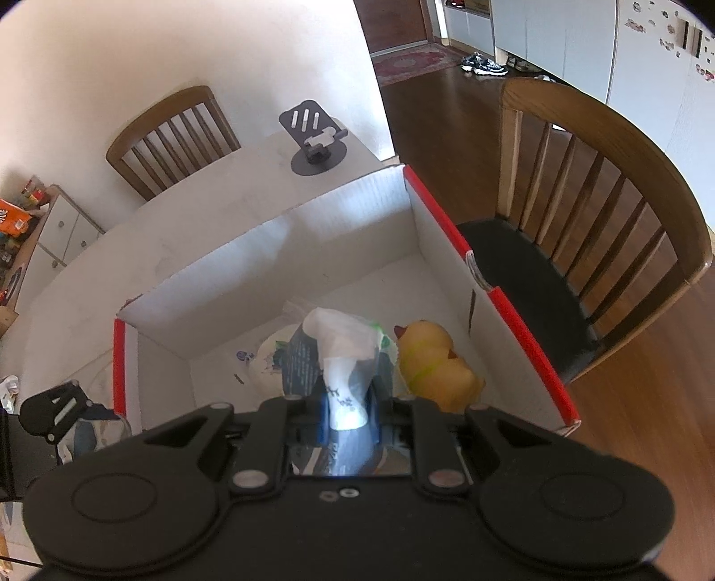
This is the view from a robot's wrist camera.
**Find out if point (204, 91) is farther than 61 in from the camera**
No.

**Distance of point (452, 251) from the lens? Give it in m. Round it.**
0.21 m.

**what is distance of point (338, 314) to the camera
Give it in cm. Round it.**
14 cm.

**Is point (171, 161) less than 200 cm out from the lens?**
Yes.

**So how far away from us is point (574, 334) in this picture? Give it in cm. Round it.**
53 cm.

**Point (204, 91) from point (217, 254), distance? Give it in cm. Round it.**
95 cm.

